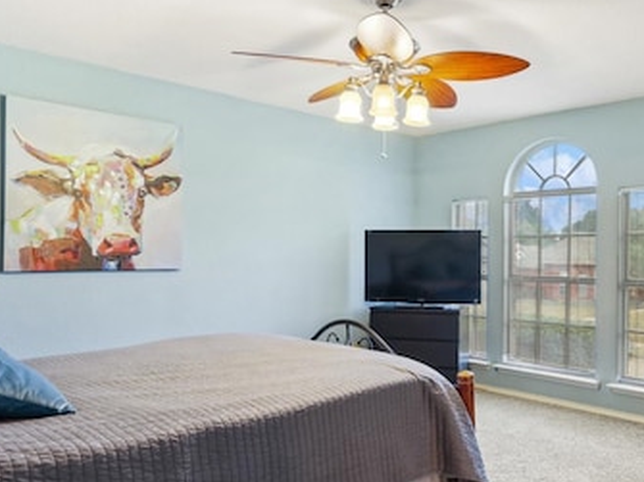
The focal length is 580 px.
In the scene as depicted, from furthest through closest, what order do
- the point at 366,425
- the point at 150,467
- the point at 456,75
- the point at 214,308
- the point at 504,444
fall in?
the point at 214,308
the point at 504,444
the point at 456,75
the point at 366,425
the point at 150,467

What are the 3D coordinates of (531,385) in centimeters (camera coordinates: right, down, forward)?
(174, 120, 461)

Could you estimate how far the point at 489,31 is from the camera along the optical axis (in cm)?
286

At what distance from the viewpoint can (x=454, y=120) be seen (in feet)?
16.0

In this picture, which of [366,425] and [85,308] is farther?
[85,308]

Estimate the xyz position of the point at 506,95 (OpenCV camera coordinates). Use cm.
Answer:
(132, -105, 403)

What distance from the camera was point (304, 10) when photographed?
2.78 meters

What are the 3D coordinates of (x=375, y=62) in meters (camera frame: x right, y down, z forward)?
(0.24, -0.78, 2.55)

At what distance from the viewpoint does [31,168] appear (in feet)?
12.0

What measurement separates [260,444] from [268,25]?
210 cm

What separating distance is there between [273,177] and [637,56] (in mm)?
2730

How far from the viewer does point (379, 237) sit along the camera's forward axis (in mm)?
4928

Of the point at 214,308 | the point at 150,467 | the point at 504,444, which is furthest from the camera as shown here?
the point at 214,308

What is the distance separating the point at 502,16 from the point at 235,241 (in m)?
2.55

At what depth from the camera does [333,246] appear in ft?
16.5

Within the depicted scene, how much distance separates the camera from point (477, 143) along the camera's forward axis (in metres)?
5.10

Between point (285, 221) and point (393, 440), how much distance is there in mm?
2915

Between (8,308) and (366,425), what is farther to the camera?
(8,308)

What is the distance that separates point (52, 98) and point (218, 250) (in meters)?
1.35

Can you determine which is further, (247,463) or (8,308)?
(8,308)

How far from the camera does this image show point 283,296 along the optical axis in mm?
4722

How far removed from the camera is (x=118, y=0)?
288 cm

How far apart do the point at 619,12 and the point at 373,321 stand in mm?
3011
